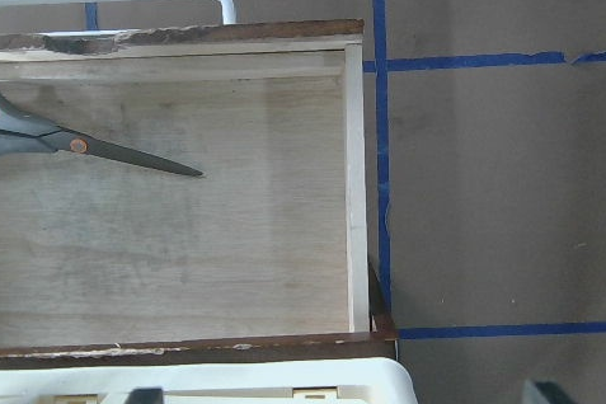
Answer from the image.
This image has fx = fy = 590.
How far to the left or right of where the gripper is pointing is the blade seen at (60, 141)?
16.5cm left

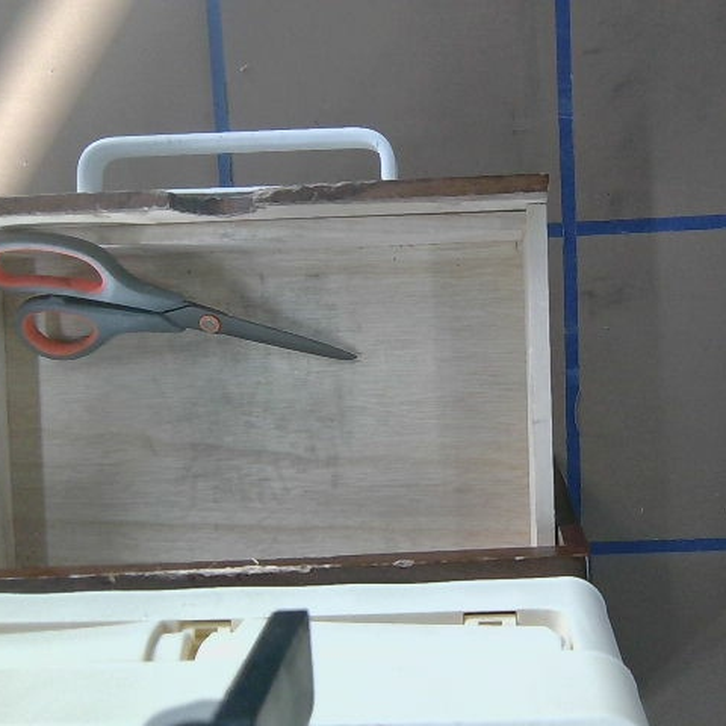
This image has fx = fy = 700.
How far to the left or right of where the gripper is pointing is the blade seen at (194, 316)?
16.1cm left

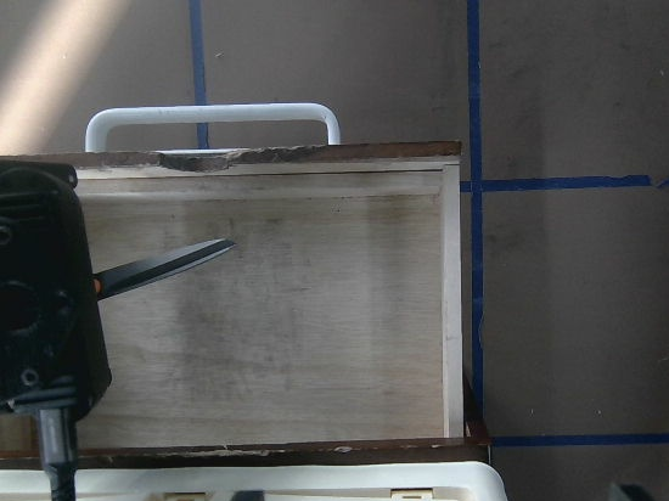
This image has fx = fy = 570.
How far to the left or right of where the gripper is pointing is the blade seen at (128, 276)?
14.1cm left

